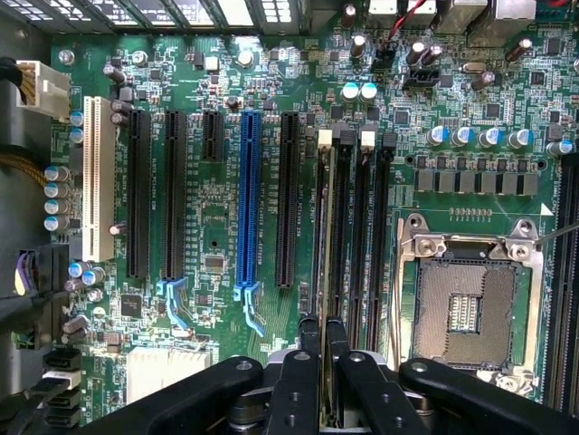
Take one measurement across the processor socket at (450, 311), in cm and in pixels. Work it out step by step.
True size ~ 4.9 cm
Endpoints: (415, 309), (510, 317)
Size in the image = sqrt((510 - 415)**2 + (317 - 309)**2) = 95 px
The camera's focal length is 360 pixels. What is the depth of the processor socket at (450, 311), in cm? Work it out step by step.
Distance = focal length * true size / size in the image = 360 * 4.9 / 95 = 18.6 cm
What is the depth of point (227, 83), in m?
0.19
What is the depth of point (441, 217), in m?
0.19
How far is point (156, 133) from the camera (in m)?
0.19
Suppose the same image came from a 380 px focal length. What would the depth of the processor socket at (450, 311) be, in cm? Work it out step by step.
Distance = focal length * true size / size in the image = 380 * 4.9 / 95 = 19.6 cm
